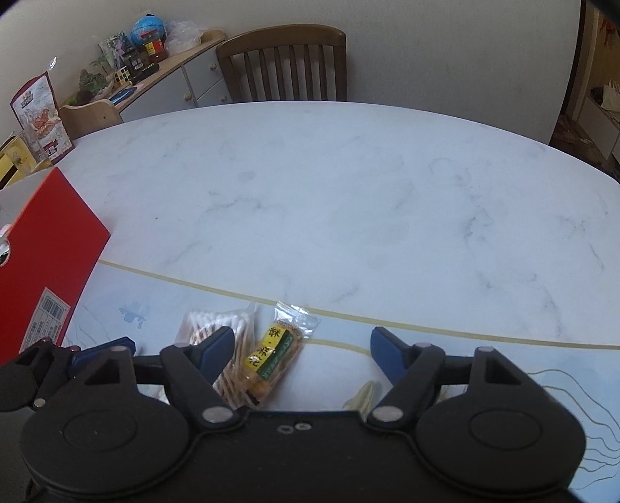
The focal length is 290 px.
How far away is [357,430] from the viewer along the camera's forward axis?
2.09 inches

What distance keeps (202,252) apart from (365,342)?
0.155m

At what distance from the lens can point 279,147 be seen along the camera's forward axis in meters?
0.311

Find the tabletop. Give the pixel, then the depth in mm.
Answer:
(349, 194), 255 mm

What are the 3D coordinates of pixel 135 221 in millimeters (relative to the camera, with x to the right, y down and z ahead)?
(-189, -49, 282)

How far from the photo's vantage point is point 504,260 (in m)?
0.195

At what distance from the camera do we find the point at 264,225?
0.248 meters

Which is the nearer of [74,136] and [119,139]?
[119,139]

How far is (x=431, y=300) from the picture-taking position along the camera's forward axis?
7.42 inches

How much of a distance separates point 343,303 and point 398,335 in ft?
0.145

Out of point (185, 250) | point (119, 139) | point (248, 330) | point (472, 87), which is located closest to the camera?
point (248, 330)

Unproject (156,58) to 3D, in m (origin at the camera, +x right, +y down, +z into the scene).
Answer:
(-0.529, -0.739, 0.730)

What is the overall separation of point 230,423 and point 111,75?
1.021 metres

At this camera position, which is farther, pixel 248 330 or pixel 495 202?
pixel 495 202

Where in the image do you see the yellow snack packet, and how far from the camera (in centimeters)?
(273,354), 16.3 centimeters

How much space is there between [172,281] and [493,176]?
1.090 ft

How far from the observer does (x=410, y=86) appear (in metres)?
0.833

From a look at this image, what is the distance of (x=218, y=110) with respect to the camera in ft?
1.318

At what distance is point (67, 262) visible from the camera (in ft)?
0.712
